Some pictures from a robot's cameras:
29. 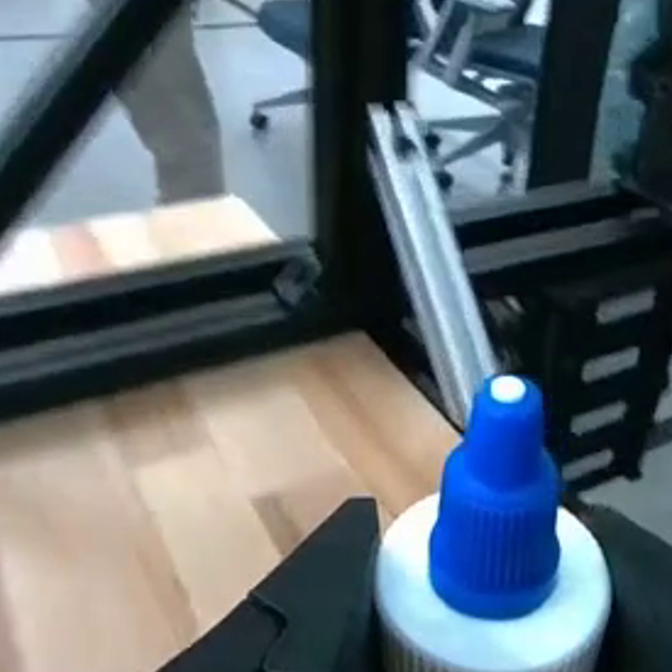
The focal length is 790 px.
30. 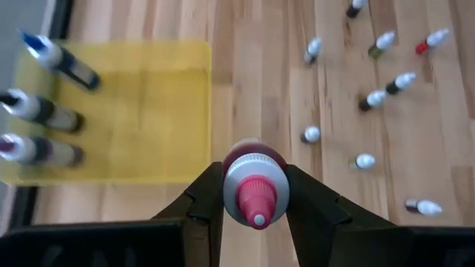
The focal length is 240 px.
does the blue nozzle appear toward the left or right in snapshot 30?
left
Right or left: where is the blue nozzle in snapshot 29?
right
